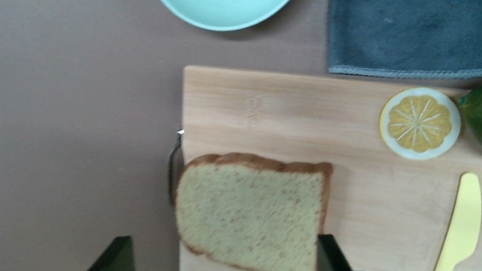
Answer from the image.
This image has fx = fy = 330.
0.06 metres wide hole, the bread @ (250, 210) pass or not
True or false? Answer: False.
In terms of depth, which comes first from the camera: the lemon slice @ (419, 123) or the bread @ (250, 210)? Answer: The lemon slice.
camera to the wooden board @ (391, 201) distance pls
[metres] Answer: 0.281 metres.
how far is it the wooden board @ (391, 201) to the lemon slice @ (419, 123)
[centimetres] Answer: 7.1 centimetres.
